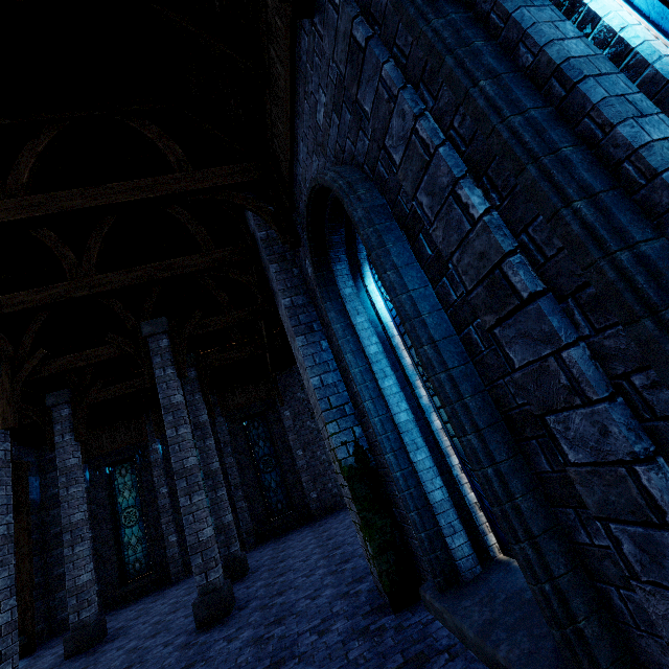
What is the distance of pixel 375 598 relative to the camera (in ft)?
16.8

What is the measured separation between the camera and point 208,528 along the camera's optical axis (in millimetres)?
7637

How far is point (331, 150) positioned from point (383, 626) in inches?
223

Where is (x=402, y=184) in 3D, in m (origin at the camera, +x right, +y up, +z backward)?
(0.45, 0.99, -2.21)

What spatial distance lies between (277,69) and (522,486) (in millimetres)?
4925

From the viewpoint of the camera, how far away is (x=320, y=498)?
50.0 ft

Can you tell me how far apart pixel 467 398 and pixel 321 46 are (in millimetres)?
3140

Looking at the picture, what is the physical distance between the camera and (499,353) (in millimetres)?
1909

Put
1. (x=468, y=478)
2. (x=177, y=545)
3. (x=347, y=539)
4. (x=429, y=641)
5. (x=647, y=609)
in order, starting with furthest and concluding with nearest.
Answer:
1. (x=177, y=545)
2. (x=347, y=539)
3. (x=429, y=641)
4. (x=468, y=478)
5. (x=647, y=609)

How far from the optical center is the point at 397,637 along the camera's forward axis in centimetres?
392

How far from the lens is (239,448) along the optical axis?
15797 millimetres

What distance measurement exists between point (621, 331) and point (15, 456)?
18670mm

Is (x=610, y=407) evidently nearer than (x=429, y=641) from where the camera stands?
Yes

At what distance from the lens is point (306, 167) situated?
419 cm

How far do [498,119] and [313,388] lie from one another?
4748 millimetres

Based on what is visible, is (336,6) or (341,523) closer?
(336,6)

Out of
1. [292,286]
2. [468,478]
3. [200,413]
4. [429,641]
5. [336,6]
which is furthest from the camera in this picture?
[200,413]

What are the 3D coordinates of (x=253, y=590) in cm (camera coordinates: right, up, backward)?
(-196, -619, -810)

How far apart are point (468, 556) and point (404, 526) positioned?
5.22 ft

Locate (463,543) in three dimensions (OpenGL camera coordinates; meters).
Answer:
(1.25, -2.01, -3.23)

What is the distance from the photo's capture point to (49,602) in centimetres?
1265

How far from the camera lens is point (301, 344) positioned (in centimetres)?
575

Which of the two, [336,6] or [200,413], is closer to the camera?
[336,6]
